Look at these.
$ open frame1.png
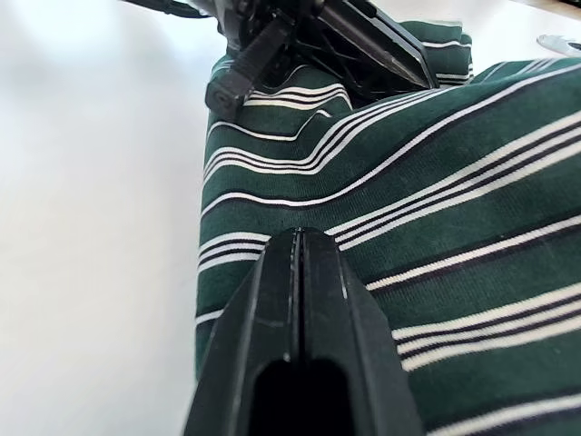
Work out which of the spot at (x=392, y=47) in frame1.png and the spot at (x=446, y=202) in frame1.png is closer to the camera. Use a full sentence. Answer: From the camera's viewpoint, the closer of the spot at (x=392, y=47) in frame1.png and the spot at (x=446, y=202) in frame1.png is the spot at (x=446, y=202) in frame1.png.
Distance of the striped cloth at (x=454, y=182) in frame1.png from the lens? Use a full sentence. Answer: The striped cloth at (x=454, y=182) in frame1.png is at a depth of 87 millimetres.
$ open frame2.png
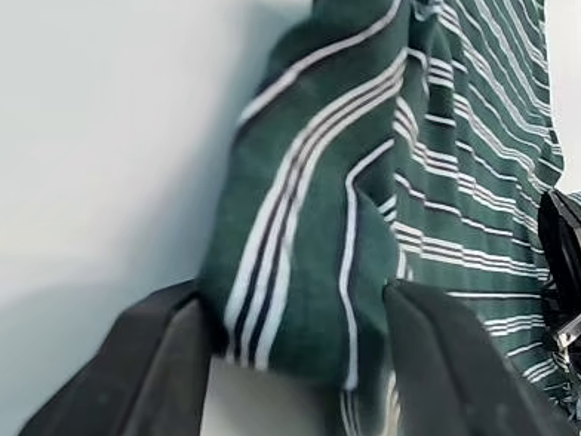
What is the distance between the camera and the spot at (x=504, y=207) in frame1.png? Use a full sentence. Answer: Seen from the camera, the spot at (x=504, y=207) in frame1.png lies at a depth of 82 millimetres.
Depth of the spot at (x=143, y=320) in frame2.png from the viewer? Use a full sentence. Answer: Seen from the camera, the spot at (x=143, y=320) in frame2.png lies at a depth of 69 millimetres.
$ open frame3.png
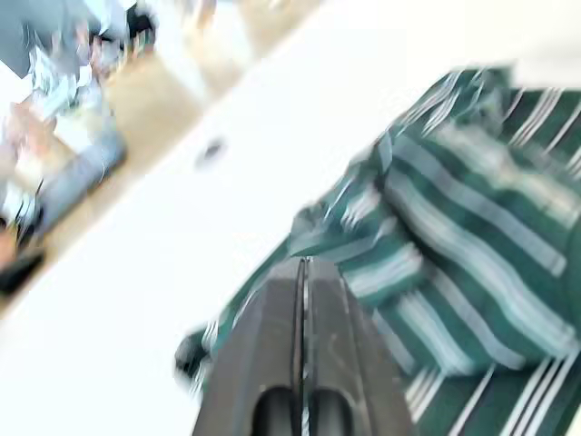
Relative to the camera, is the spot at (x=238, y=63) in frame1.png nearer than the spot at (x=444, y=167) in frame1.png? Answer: no
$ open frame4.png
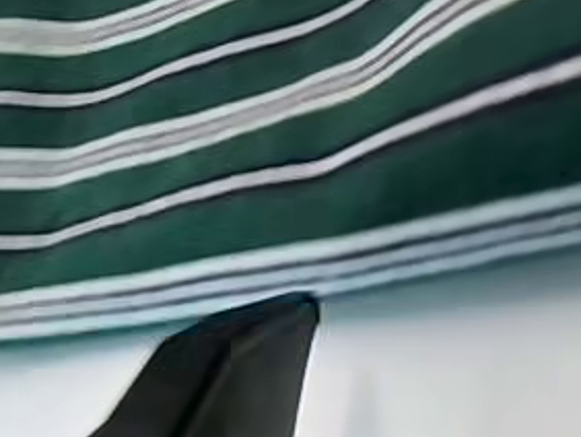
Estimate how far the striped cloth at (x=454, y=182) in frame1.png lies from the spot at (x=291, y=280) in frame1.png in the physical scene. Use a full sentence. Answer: The distance from the spot at (x=291, y=280) in frame1.png to the striped cloth at (x=454, y=182) in frame1.png is 62 millimetres.
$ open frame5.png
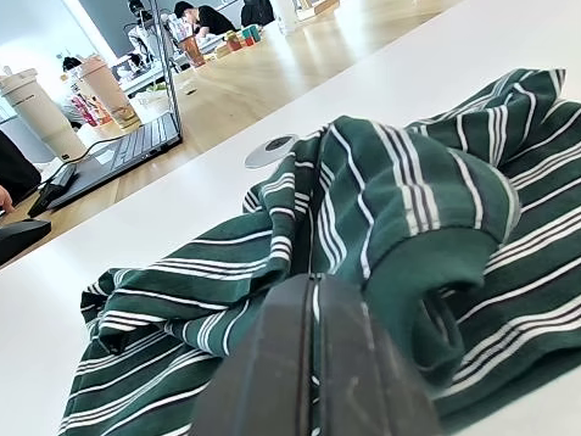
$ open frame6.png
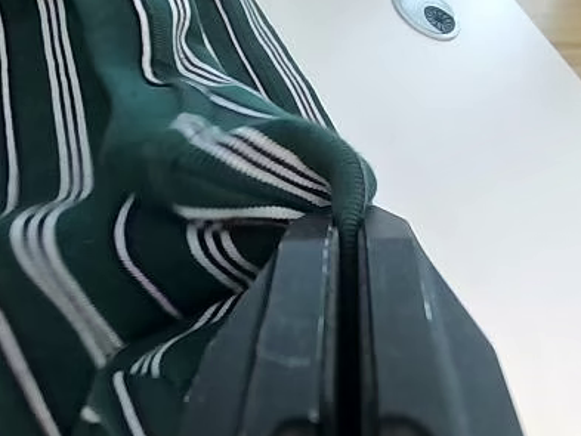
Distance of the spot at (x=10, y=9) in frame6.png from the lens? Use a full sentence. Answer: Along the camera's viewing axis, the spot at (x=10, y=9) in frame6.png is 202 millimetres out.
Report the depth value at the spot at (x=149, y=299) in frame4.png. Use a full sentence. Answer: The spot at (x=149, y=299) in frame4.png appears at a camera distance of 154 millimetres.
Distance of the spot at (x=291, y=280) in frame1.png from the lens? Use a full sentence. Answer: The camera sees the spot at (x=291, y=280) in frame1.png at a depth of 64 millimetres.
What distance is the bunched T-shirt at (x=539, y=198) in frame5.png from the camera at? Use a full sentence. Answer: The distance from the camera to the bunched T-shirt at (x=539, y=198) in frame5.png is 163 millimetres.
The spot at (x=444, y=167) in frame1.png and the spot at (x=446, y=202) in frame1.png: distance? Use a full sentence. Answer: distance from the spot at (x=444, y=167) in frame1.png to the spot at (x=446, y=202) in frame1.png is roughly 11 millimetres
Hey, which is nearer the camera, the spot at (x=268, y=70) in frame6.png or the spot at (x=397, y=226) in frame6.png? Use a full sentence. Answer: Measured from the camera, the closer of the spot at (x=268, y=70) in frame6.png and the spot at (x=397, y=226) in frame6.png is the spot at (x=397, y=226) in frame6.png.
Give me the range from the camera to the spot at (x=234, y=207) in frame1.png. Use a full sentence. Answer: The spot at (x=234, y=207) in frame1.png appears at a camera distance of 104 millimetres.
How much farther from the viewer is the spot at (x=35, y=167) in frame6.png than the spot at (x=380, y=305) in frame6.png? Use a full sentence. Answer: The additional distance from the camera to the spot at (x=35, y=167) in frame6.png, beyond the spot at (x=380, y=305) in frame6.png, is 110 millimetres.
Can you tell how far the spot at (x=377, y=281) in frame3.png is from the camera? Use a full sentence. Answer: The camera is separated from the spot at (x=377, y=281) in frame3.png by 168 millimetres.
